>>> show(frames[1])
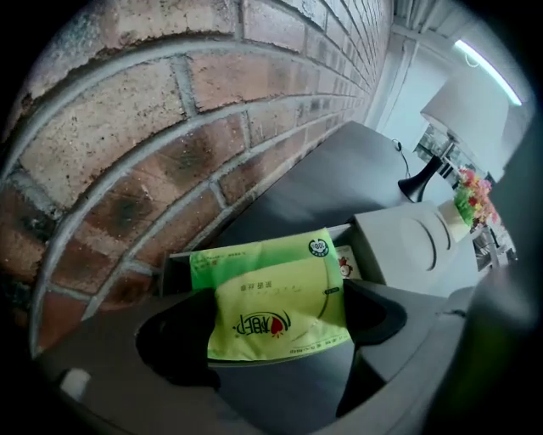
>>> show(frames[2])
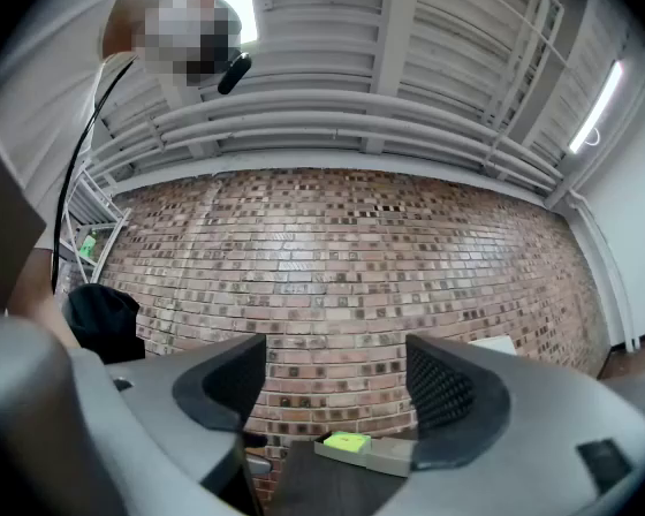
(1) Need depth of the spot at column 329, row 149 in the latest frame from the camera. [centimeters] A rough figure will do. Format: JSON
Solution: {"answer_cm": 148}
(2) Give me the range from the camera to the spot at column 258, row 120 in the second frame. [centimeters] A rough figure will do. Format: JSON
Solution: {"answer_cm": 104}
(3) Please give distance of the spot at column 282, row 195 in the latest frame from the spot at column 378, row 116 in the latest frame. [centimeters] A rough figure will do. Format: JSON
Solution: {"answer_cm": 91}
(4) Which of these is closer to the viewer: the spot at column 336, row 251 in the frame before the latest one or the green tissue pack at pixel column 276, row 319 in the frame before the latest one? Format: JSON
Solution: {"answer": "green tissue pack at pixel column 276, row 319 in the frame before the latest one"}
